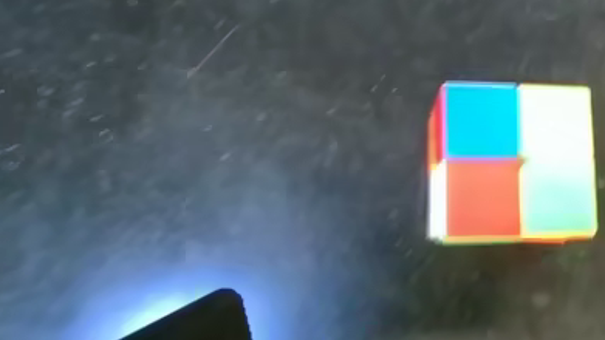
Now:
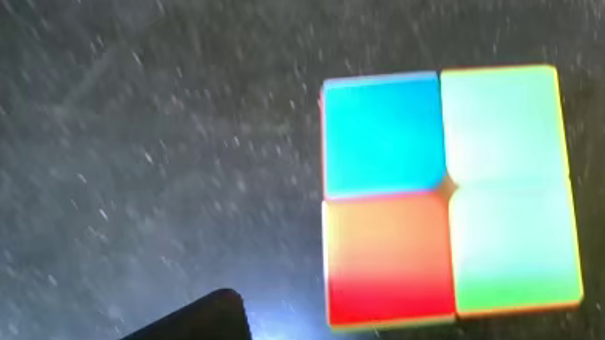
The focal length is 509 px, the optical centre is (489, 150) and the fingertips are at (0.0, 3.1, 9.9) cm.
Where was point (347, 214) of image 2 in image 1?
[457, 169]
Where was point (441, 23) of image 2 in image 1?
[487, 41]
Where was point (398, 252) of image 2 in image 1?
[488, 196]
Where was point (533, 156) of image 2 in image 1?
[573, 145]
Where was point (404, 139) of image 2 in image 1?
[494, 126]
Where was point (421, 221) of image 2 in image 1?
[502, 179]
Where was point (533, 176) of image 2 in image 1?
[572, 157]
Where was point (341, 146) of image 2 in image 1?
[454, 125]
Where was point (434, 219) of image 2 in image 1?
[510, 178]
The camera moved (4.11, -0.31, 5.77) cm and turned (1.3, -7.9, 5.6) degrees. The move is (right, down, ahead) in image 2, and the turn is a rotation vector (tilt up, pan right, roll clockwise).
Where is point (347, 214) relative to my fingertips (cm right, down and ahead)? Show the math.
Match in image 1: (457, 169)
Lens distortion: small
With the camera's turn undone = (457, 169) rotated by (-1.3, 7.9, -5.6) degrees = (530, 180)
Parallax in x = 530 - 347 = 183 px
Pixels from centre = 530 - 489 = 41 px
Depth = (focal length · move right - pixels from centre · move ahead) / parallax = (509 · 4.11 - 41 · 5.77) / 183 = (2091.99 - 236.57) / 183 = 1855.42 / 183 = 10.1 cm
Right of the camera = (x - centre x) · depth / focal length = (347 - 489) · 10.1 / 509 = -2.8 cm
Down from the camera = (y - centre y) · depth / focal length = (214 - 150) · 10.1 / 509 = 1.3 cm
From the fingertips = (right, down, depth) - fingertips = (-2.8, 1.3, 10.1) - (0.0, 3.1, 9.9) = (-2.8, -1.8, 0.2) cm
Would closing now pinch that exact spot? maybe
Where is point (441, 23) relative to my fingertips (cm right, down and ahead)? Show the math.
Match in image 1: (487, 41)
Lens distortion: small
With the camera's turn undone = (487, 41) rotated by (-1.3, 7.9, -5.6) degrees = (547, 50)
Parallax in x = 547 - 441 = 106 px
Pixels from centre = 547 - 489 = 58 px
Depth = (focal length · move right - pixels from centre · move ahead) / parallax = (509 · 4.11 - 58 · 5.77) / 106 = (2091.99 - 334.66) / 106 = 1757.33 / 106 = 16.6 cm
Right of the camera = (x - centre x) · depth / focal length = (441 - 489) · 16.6 / 509 = -1.6 cm
Down from the camera = (y - centre y) · depth / focal length = (23 - 150) · 16.6 / 509 = -4.1 cm
From the fingertips = (right, down, depth) - fingertips = (-1.6, -4.1, 16.6) - (0.0, 3.1, 9.9) = (-1.6, -7.2, 6.7) cm
Would closing now pinch that exact spot? no
